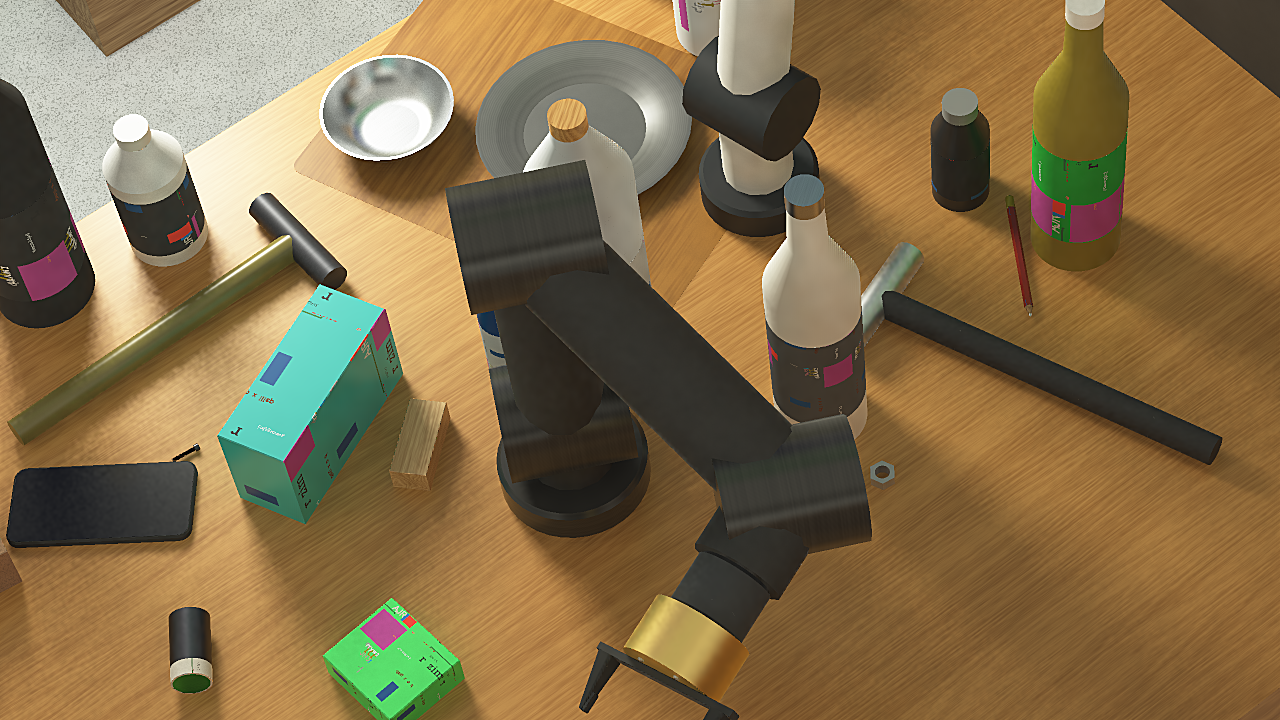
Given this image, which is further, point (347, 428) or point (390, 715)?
point (347, 428)

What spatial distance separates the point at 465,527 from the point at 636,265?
0.257 meters

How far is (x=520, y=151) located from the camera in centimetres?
270.5

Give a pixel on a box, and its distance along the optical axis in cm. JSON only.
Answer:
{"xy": [393, 665], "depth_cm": 239.6}

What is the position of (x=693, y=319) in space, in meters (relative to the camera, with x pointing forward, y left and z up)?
(2.594, -0.045, 0.034)

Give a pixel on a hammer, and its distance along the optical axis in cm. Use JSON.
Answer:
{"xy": [189, 315], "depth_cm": 261.6}

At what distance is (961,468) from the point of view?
8.155 feet

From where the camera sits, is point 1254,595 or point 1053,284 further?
point 1053,284

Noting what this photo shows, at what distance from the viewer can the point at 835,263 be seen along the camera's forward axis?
2.339 m

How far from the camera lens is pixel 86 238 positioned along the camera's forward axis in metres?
2.703

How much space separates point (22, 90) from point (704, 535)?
6.781ft

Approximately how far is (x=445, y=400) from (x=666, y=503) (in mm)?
216

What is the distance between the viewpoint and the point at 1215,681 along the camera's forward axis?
2.356 m

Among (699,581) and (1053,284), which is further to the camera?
(1053,284)

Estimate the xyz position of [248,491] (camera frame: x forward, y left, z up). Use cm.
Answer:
(251.4, 32.0, -10.8)

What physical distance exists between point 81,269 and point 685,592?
72.9 cm

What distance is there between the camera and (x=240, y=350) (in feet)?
8.591

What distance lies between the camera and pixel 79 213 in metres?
3.889

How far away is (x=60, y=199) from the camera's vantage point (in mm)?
2573
